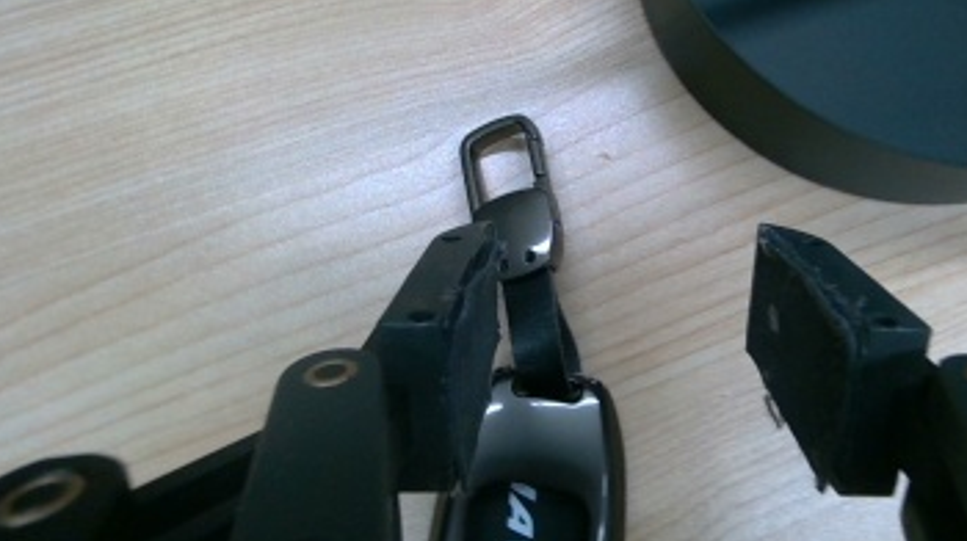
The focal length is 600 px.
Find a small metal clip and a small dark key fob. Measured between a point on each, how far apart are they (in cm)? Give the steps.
Small metal clip: at (523, 211), depth ≈ 14.1 cm
Small dark key fob: at (534, 514), depth ≈ 12.8 cm
Offset across the image ≈ 6.6 cm
Depth offset = 14.1 − 12.8 = 1.3 cm
Total distance = √(offset across the image² + depth offset²) = √(6.6² + 1.3²) = 6.7 cm
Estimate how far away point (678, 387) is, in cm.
14.5
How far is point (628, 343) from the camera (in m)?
0.15
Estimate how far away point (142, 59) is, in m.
0.16
